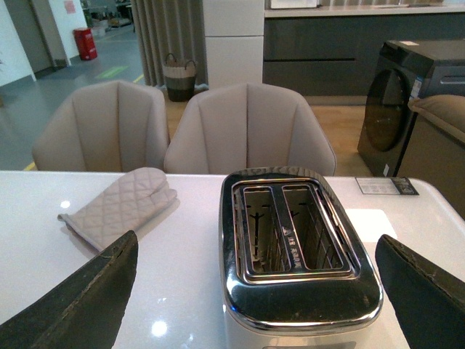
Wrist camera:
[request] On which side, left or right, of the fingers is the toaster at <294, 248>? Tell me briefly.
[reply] For the toaster at <294, 248>, it's right.
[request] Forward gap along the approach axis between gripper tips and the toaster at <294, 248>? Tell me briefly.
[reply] Something like 0.154 m.
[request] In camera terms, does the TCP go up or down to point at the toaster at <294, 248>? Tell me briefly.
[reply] Down, in the image.
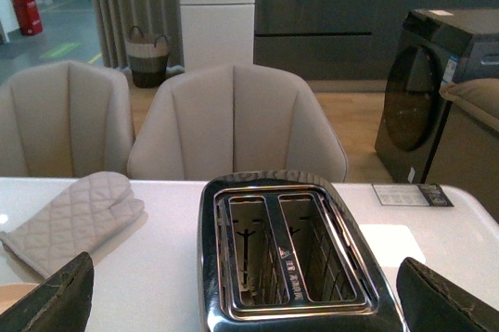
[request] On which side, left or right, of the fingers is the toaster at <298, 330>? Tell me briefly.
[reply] For the toaster at <298, 330>, it's right.
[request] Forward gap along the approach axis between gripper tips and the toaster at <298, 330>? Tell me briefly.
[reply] Something like 0.100 m.
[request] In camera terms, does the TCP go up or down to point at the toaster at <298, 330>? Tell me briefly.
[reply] Down, in the image.
